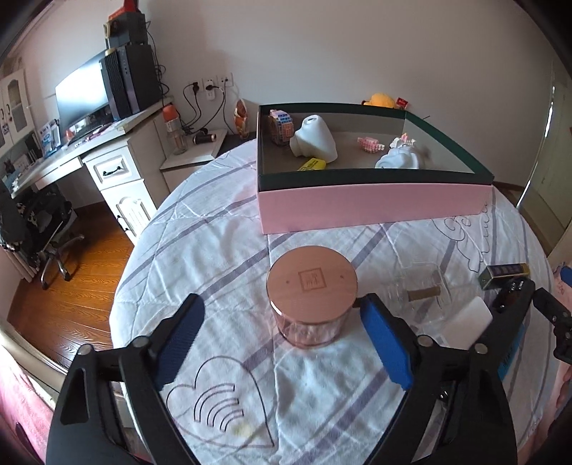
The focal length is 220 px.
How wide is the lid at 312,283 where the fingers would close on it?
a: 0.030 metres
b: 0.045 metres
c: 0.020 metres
b
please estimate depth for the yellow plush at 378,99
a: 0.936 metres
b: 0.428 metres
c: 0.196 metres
a
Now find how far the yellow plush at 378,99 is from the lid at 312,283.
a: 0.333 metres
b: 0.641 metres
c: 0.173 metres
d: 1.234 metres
d
